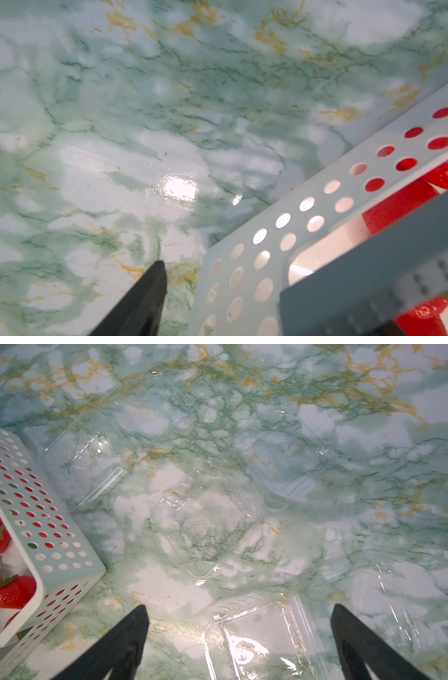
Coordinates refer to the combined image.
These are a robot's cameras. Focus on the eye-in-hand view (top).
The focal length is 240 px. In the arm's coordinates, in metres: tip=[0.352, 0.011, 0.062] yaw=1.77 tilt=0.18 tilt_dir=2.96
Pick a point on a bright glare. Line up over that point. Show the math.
Bright glare: at (180, 190)
Where the gripper would land: (236, 199)
Offset right in the picture ≈ -0.033 m
Offset up in the picture ≈ 0.007 m
Picture right, in the arm's axes = (cos(yaw), sin(yaw)) = (cos(1.77), sin(1.77)) = (-0.198, 0.980)
Picture up, in the arm's axes = (-sin(yaw), cos(yaw)) = (-0.980, -0.198)
Move = offset right × picture right + offset up × picture up = -0.033 × (-0.198, 0.980) + 0.007 × (-0.980, -0.198) = (0.000, -0.034) m
Goal = tip + move = (0.352, 0.011) + (0.000, -0.034) = (0.352, -0.023) m
Distance to move = √(0.000² + (-0.034)²) = 0.034 m
Lined up before the move (within 0.02 m)? 0.034 ≥ 0.02, so no
